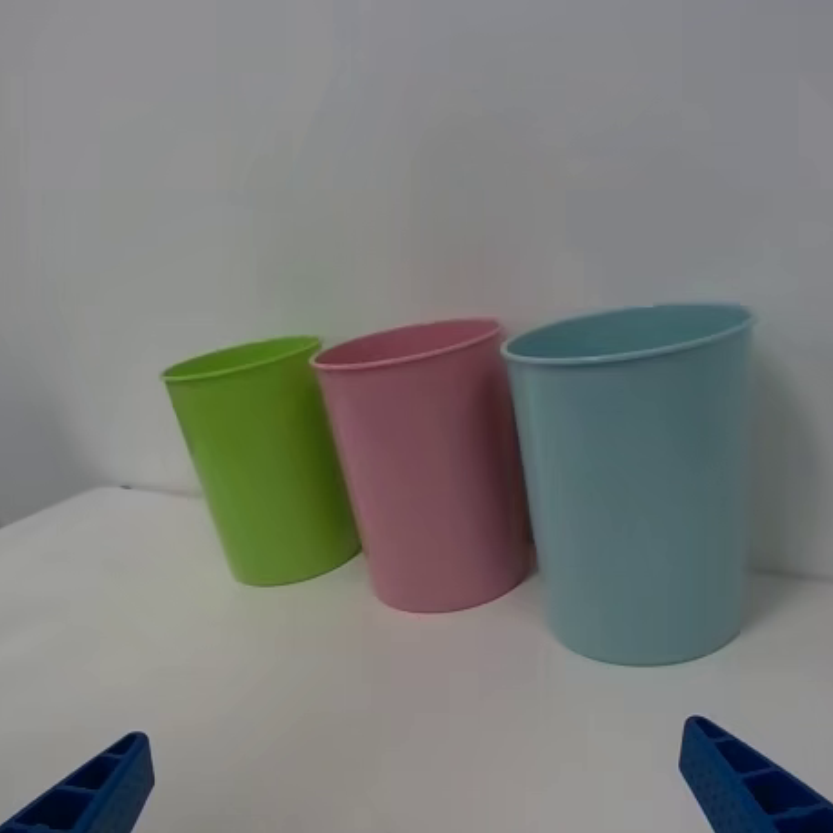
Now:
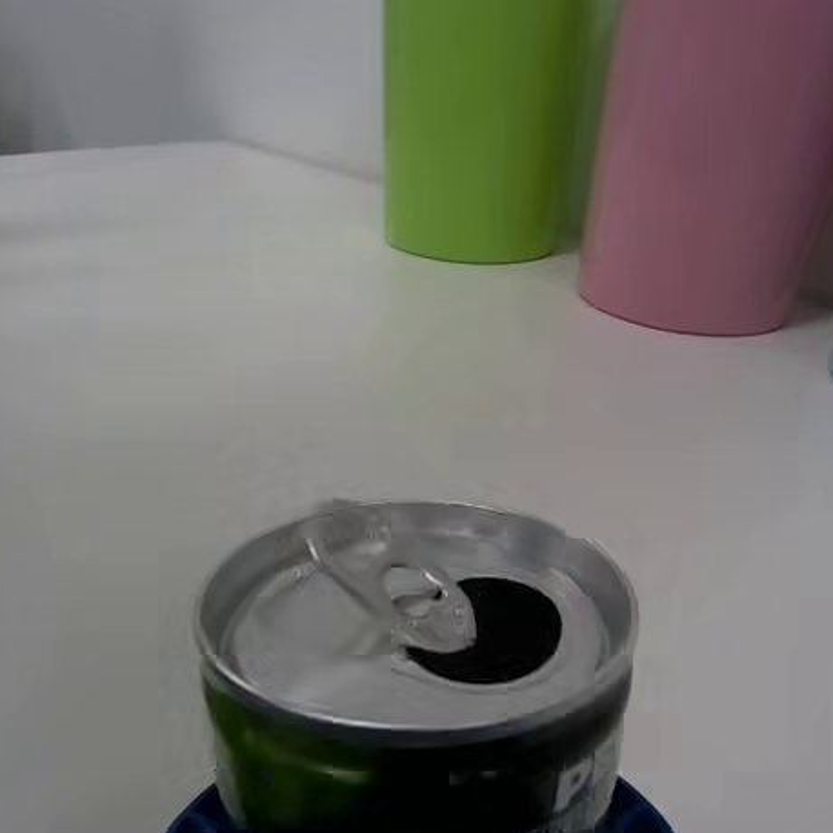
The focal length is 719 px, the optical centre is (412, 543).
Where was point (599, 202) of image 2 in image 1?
[363, 534]
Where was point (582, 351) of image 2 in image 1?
[373, 654]
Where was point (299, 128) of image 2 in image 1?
[160, 472]
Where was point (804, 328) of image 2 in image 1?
[540, 575]
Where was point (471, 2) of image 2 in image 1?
[239, 427]
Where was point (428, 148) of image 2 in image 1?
[240, 515]
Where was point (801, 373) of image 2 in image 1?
[528, 627]
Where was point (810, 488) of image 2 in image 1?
[514, 744]
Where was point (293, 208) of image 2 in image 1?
[162, 554]
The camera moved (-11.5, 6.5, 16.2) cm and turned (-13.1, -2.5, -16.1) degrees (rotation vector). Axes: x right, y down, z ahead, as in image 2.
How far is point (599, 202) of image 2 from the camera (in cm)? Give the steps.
Same point in image 1: (363, 534)
Lens distortion: small
Without the rotation = (363, 534) rotated by (13.1, 2.5, 16.1) degrees = (421, 359)
Disparity in x = 421 - 599 = -178 px
Pixels from centre = 421 - 412 = 9 px
Depth = (focal length · move right - pixels from centre · move ahead) / disparity = (719 · (-11.5) - 9 · 16.2) / (-178) = (-8268.5 - 145.8) / (-178) = -8414.3 / (-178) = 47.3 cm
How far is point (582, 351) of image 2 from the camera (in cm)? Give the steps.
Same point in image 1: (373, 654)
Lens distortion: small
Without the rotation = (373, 654) rotated by (13.1, 2.5, 16.1) degrees = (398, 480)
Disparity in x = 398 - 582 = -184 px
Pixels from centre = 398 - 412 = -14 px
Depth = (focal length · move right - pixels from centre · move ahead) / disparity = (719 · (-11.5) - (-14) · 16.2) / (-184) = (-8268.5 - (-226.8)) / (-184) = -8041.7 / (-184) = 43.7 cm
